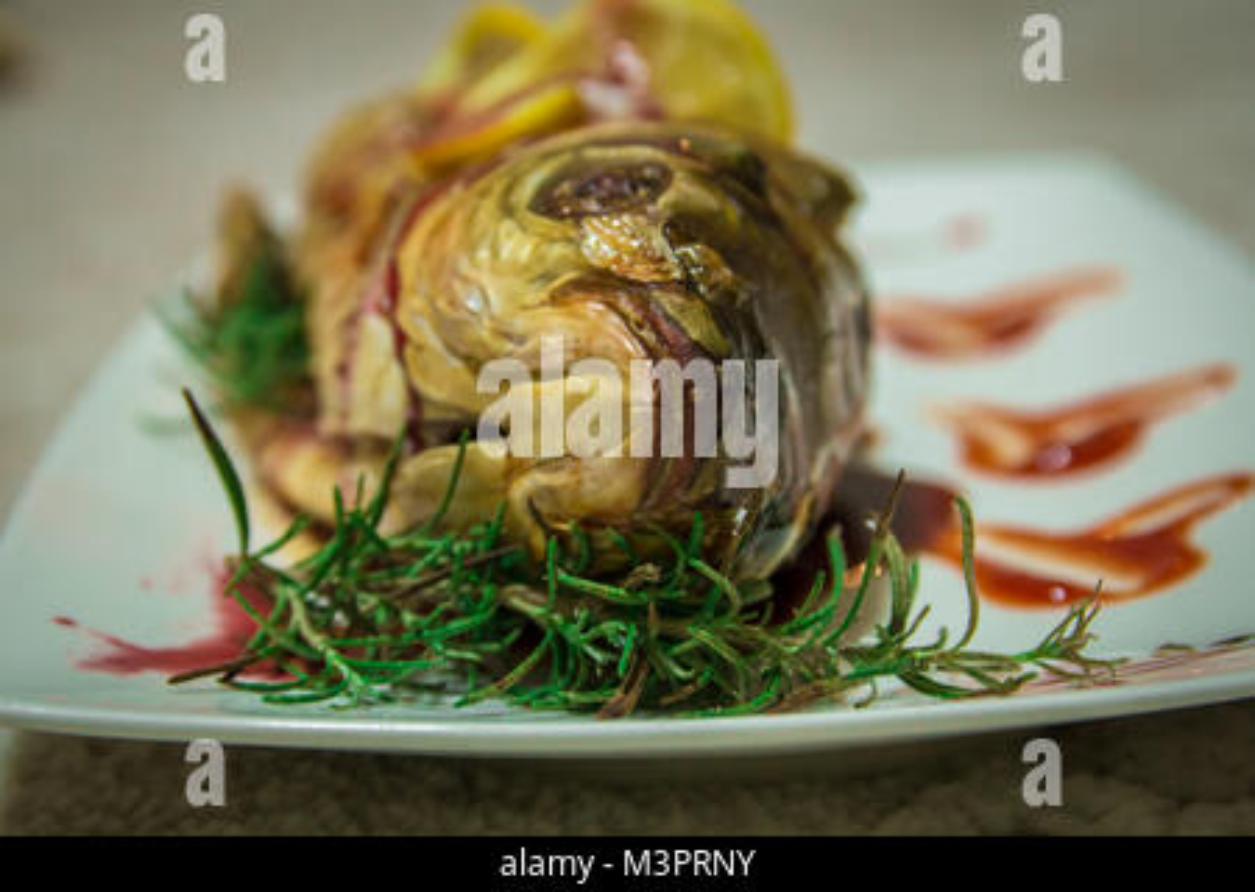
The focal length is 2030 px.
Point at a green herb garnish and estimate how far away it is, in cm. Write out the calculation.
Pixel: (584, 628)
Endpoints: (232, 595), (1111, 662)
Size in pixels = √((1111 - 232)² + (662 - 595)²) = 882 px
Physical size ≈ 13.0 cm
Distance from the camera = focal length × physical size / size in pixels = 2030 × 13.0 / 882 = 29.9 cm
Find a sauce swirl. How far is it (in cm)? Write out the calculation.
Pixel: (1075, 425)
Endpoints: (960, 452), (1231, 386)
Size in pixels = √((1231 - 960)² + (452 - 386)²) = 279 px
Physical size ≈ 5.4 cm
Distance from the camera = focal length × physical size / size in pixels = 2030 × 5.4 / 279 = 39.3 cm
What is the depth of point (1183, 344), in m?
0.41
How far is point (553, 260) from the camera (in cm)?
30.8
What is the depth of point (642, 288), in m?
0.30
